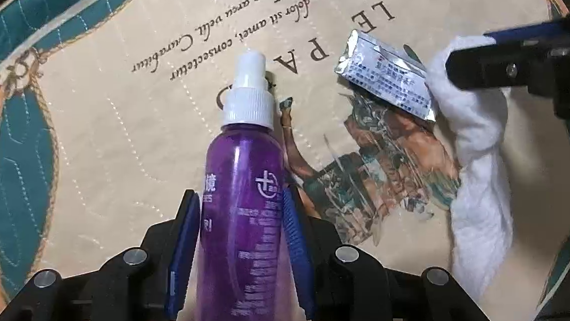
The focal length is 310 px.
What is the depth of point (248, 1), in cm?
16.2
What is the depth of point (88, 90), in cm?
15.6
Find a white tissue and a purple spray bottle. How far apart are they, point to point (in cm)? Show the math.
White tissue: pixel (481, 221), depth ~ 10.3 cm
Purple spray bottle: pixel (240, 228), depth ~ 10.3 cm
Difference across the image ~ 11.0 cm
Depth difference = 10.3 - 10.3 = 0.0 cm
Straight-line distance = sqrt(difference across the image**2 + depth difference**2) = sqrt(11.0**2 + 0.0**2) = 11.0 cm
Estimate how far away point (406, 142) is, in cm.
13.8
